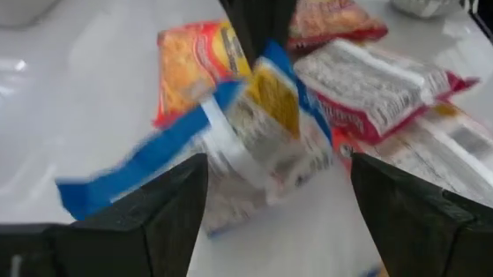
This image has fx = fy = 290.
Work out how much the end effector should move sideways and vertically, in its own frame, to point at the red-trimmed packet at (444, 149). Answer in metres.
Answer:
right: 0.13, down: 0.04
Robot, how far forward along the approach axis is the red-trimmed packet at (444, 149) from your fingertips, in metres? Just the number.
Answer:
0.10
